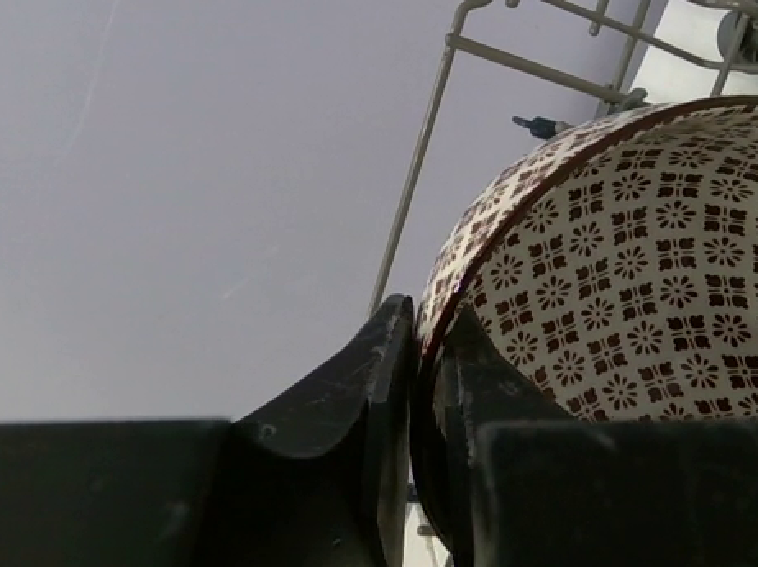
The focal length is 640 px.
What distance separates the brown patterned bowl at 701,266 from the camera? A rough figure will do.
About 182 millimeters

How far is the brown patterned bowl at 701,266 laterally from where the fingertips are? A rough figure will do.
Right 75 millimeters

